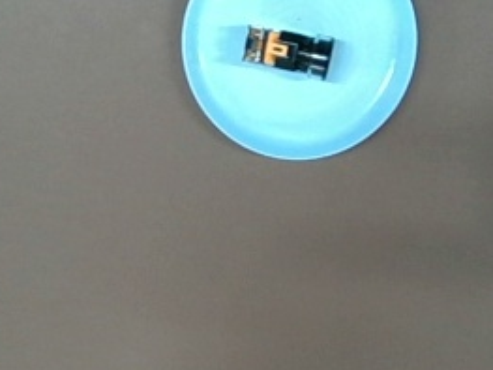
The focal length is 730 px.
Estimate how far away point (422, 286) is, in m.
0.64
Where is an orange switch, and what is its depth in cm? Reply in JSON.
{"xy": [287, 51], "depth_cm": 55.8}
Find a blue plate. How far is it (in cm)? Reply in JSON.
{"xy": [373, 76], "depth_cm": 59.0}
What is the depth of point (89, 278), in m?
0.64
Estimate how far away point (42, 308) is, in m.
0.65
